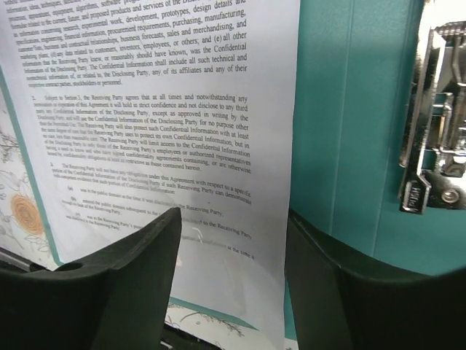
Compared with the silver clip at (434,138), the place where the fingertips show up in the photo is lower.
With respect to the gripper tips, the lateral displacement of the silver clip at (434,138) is 8.1 cm to the right.
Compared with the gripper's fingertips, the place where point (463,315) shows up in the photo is lower.
